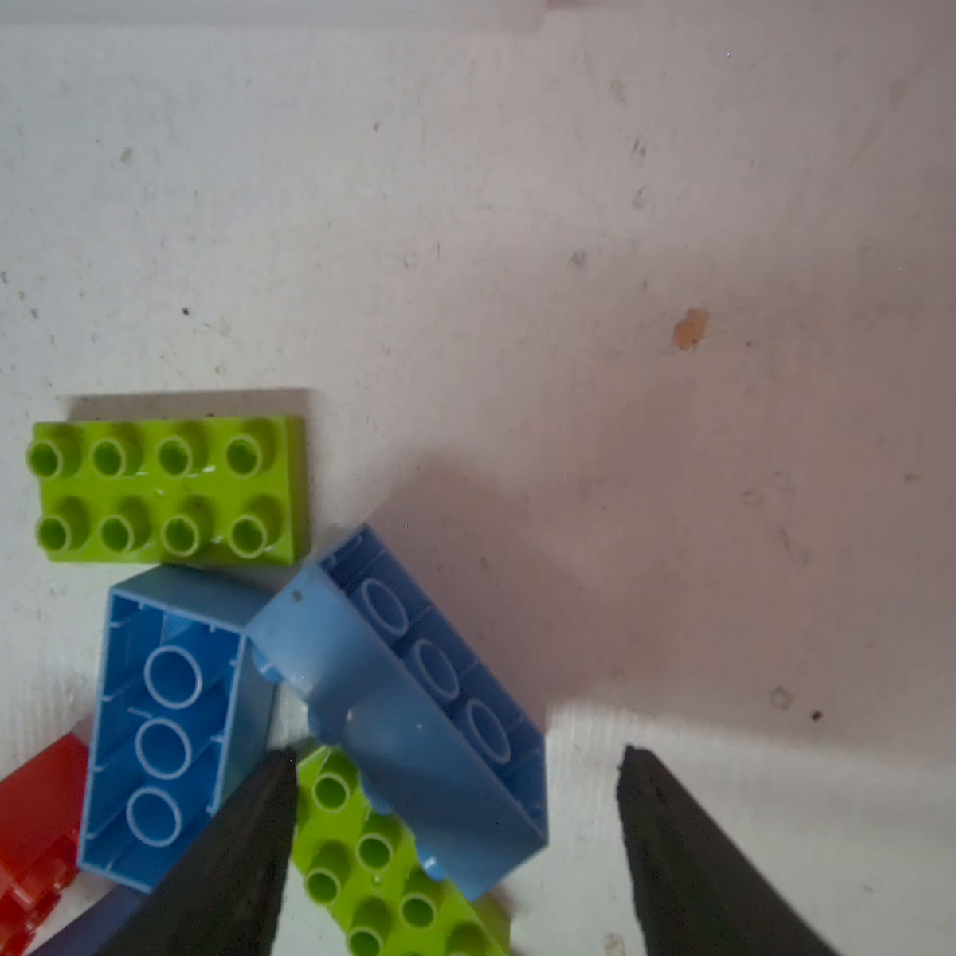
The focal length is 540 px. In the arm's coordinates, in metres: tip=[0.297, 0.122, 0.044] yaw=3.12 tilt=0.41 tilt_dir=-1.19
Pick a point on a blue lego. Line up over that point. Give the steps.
Blue lego: at (440, 742)
Going straight down, the gripper lands at: (448, 767)
Gap right in the picture ≈ -0.002 m
Gap up in the picture ≈ 0.005 m
Picture right, in the arm's axes = (cos(yaw), sin(yaw)) = (cos(3.12), sin(3.12)) = (-1.000, 0.022)
Picture up, in the arm's axes = (-sin(yaw), cos(yaw)) = (-0.022, -1.000)
Move = gap right × picture right + gap up × picture up = -0.002 × (-1.000, 0.022) + 0.005 × (-0.022, -1.000) = (0.002, -0.005) m
New position = tip + move = (0.297, 0.122) + (0.002, -0.005) = (0.299, 0.117) m
Length of the move = √(0.002² + (-0.005)²) = 0.005 m
Already lined up (within 0.02 m)? 0.005 < 0.02, so yes
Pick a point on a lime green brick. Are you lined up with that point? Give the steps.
Lime green brick: at (397, 914)
Going straight down, the gripper lands at: (448, 767)
Gap right in the picture ≈ -0.016 m
Gap up in the picture ≈ -0.049 m
Picture right, in the arm's axes = (cos(yaw), sin(yaw)) = (cos(3.12), sin(3.12)) = (-1.000, 0.022)
Picture up, in the arm's axes = (-sin(yaw), cos(yaw)) = (-0.022, -1.000)
Move = gap right × picture right + gap up × picture up = -0.016 × (-1.000, 0.022) + (-0.049) × (-0.022, -1.000) = (0.017, 0.049) m
New position = tip + move = (0.297, 0.122) + (0.017, 0.049) = (0.314, 0.171) m
Length of the move = √(0.017² + 0.049²) = 0.052 m
Lined up (within 0.02 m)? 0.052 ≥ 0.02, so no
